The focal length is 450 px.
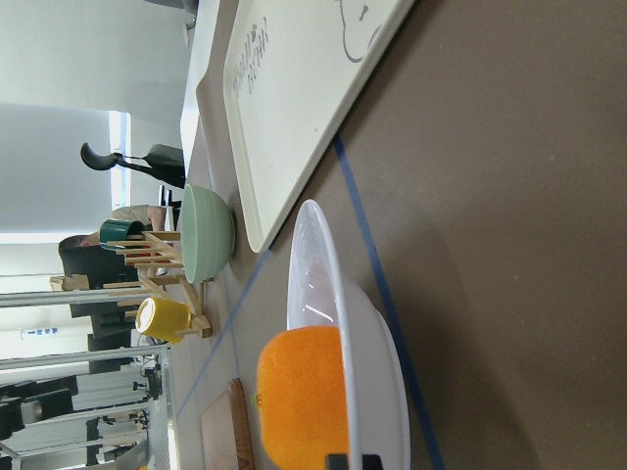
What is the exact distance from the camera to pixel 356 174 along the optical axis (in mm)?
302

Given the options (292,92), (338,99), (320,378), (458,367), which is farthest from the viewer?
(292,92)

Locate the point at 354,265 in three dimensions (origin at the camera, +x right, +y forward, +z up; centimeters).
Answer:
(2.7, 30.7, -2.2)

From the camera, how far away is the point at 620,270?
0.472ft

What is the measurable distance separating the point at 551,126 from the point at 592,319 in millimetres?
70

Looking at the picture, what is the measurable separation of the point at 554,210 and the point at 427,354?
0.103 m

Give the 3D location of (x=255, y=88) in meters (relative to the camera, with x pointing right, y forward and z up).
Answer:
(-0.065, 0.502, 0.161)

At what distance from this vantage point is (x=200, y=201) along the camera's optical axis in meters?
0.572

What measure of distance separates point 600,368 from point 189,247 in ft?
1.929

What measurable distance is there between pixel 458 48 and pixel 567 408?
0.521 ft

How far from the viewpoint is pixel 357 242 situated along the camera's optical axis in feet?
0.991

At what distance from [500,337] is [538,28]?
123 millimetres

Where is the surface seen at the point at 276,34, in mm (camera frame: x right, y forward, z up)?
(-36, 433, 191)

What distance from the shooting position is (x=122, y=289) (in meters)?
1.061

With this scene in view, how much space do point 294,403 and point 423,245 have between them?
0.104m

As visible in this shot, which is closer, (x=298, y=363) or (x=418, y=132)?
(x=298, y=363)

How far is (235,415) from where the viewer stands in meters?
0.578

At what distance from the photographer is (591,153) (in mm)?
152

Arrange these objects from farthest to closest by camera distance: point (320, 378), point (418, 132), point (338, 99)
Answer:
1. point (338, 99)
2. point (418, 132)
3. point (320, 378)

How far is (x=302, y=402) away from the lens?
189 millimetres

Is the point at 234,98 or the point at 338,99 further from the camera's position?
the point at 234,98

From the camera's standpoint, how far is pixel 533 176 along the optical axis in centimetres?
17.4

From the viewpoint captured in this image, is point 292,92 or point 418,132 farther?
point 292,92
